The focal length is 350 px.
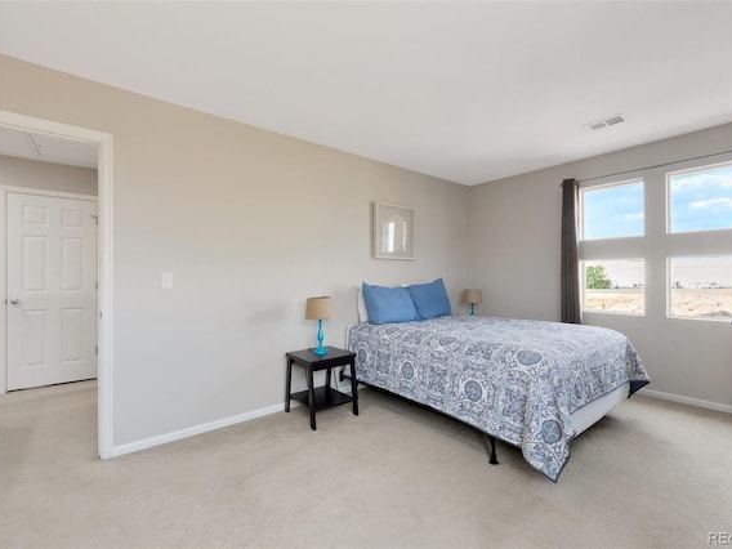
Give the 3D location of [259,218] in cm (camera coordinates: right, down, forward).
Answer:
(-93, -49, 314)

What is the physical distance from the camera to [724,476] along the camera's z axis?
2.03 meters

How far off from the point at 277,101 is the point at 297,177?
0.79 meters

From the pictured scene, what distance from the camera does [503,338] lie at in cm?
265

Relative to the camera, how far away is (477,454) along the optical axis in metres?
2.39

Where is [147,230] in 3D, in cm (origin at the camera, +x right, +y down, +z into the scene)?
(-157, -32, 261)

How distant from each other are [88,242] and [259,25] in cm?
359

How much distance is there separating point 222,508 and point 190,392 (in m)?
1.13

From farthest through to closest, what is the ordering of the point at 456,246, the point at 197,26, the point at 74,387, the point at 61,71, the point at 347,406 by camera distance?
the point at 456,246, the point at 74,387, the point at 347,406, the point at 61,71, the point at 197,26

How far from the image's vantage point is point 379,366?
10.6 ft

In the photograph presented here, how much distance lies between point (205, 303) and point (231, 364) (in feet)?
1.80

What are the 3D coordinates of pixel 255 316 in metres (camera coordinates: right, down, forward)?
(-0.95, 0.37, 3.11)

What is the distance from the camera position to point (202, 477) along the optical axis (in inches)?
85.4

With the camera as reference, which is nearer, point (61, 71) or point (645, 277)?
point (61, 71)

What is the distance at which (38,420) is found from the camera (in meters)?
2.99

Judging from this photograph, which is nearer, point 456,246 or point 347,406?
point 347,406

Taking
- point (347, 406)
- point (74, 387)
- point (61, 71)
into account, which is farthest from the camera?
point (74, 387)

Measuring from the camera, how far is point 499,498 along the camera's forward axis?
6.27 feet

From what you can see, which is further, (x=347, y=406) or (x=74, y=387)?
(x=74, y=387)

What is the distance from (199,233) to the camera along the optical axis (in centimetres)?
283

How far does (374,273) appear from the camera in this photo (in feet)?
13.1

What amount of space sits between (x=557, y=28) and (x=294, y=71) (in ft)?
5.12

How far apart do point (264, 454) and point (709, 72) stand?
391 centimetres
